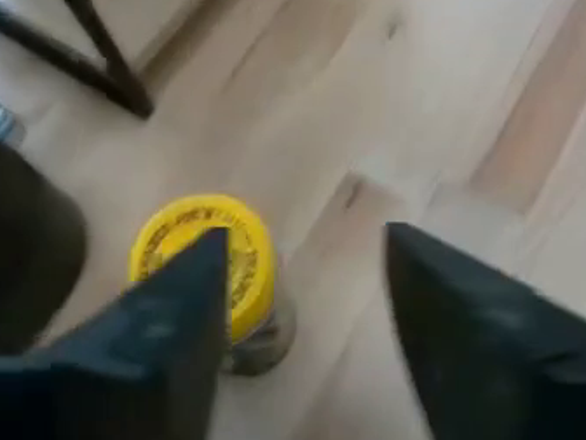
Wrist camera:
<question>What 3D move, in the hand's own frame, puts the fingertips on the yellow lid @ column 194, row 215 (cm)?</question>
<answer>2.9 cm left, 2.8 cm down, 7.2 cm forward</answer>
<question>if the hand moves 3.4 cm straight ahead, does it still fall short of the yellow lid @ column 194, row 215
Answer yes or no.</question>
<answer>yes</answer>
